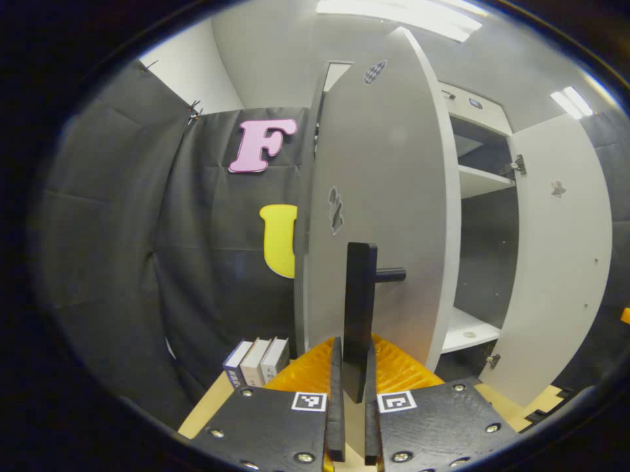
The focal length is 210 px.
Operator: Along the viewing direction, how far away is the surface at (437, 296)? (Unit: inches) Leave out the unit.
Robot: 4
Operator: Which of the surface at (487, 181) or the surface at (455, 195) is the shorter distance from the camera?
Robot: surface at (455, 195)
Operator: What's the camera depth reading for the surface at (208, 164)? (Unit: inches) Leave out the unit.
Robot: 33
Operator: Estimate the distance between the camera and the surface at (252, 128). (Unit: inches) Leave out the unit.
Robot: 34
